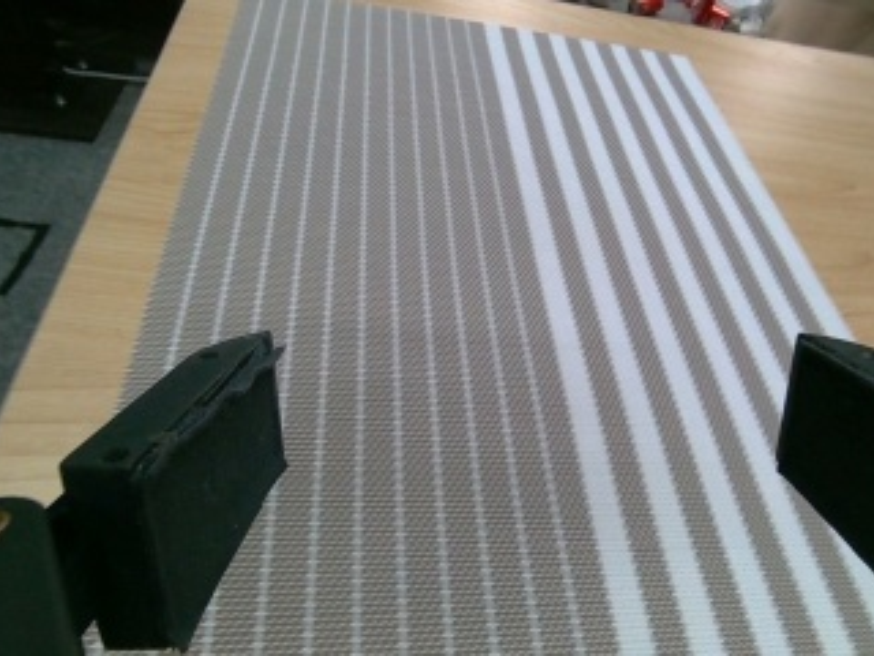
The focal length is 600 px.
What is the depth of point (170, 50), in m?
0.303
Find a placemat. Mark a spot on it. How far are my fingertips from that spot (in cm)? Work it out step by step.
Where the fingertips would meet: pixel (528, 367), depth ≈ 11.4 cm
Placemat: pixel (479, 211), depth ≈ 27.5 cm
Ahead = object depth − fingertip depth = 27.5 − 11.4 = 16.1 cm
Right of the fingertips ≈ -0.9 cm
Down from the fingertips ≈ -6.2 cm
Total distance = √(ahead² + right² + down²) = √(16.1² + (-0.9)² + (-6.2)²) = 17.3 cm
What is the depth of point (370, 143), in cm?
28.9
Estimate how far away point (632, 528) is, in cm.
19.5
